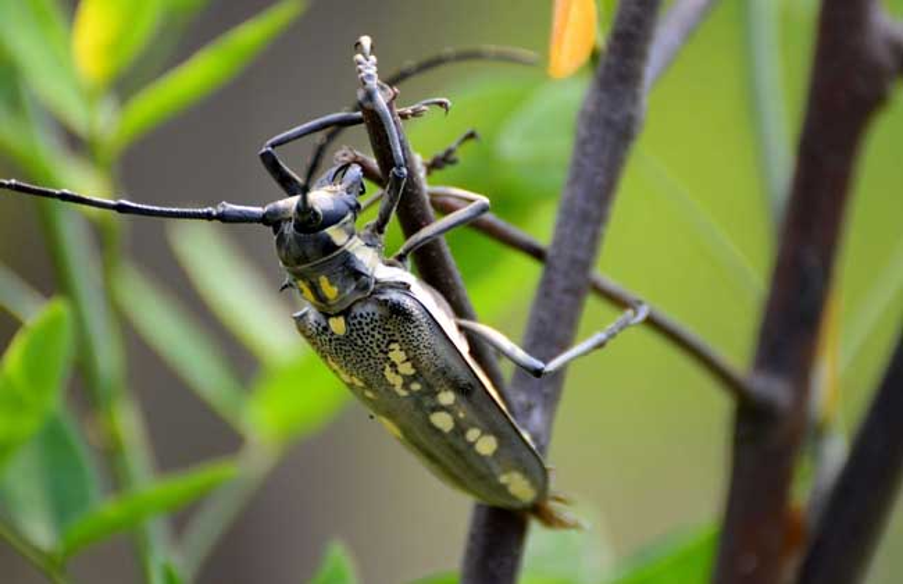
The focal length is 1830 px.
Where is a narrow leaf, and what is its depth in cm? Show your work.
Position in the image: (143, 505)
Edge pixels: (59, 548), (235, 465)
Apparent size = sqrt((235 - 59)^2 + (548 - 465)^2) = 195 px
True size ≈ 2.6 cm
Distance from the camera = focal length * true size / apparent size = 1830 * 2.6 / 195 = 24.4 cm
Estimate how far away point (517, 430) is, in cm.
22.6
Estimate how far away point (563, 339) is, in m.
0.226
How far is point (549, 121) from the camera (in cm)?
28.3
